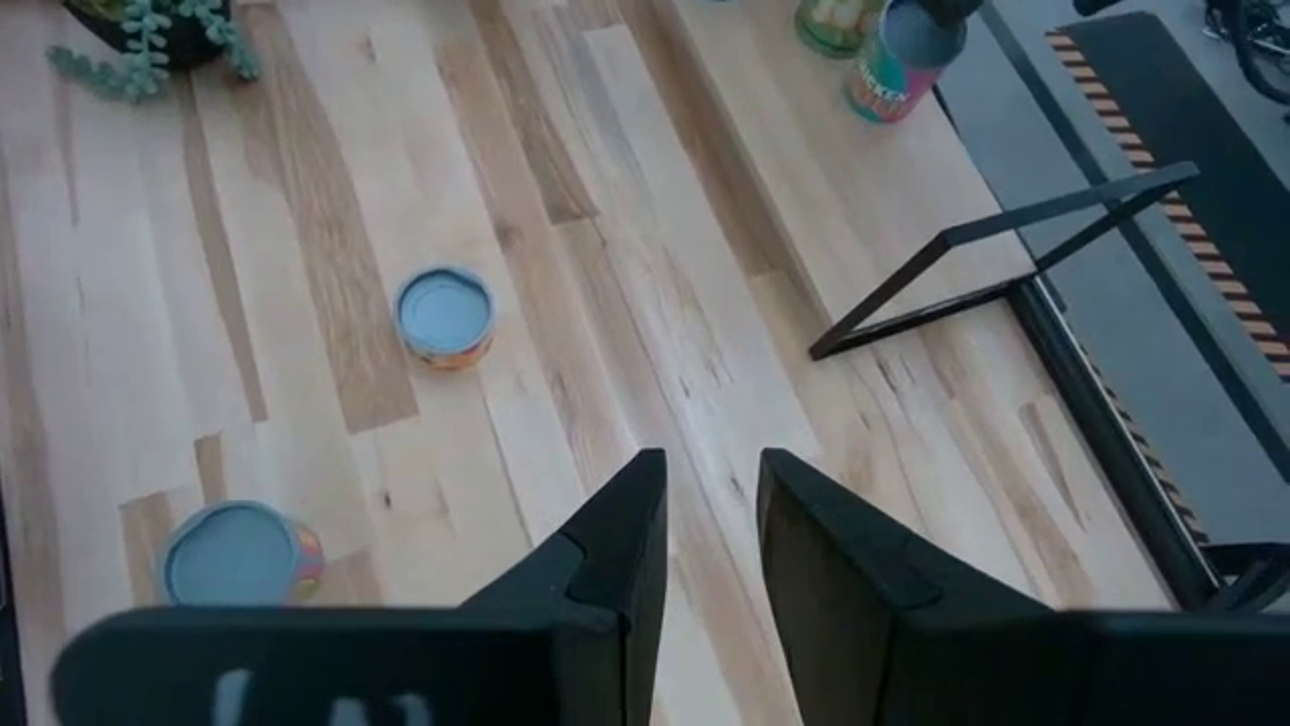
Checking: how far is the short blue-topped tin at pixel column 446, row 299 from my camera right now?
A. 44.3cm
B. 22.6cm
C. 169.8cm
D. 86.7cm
A
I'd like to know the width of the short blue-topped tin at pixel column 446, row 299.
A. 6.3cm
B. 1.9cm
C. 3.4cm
A
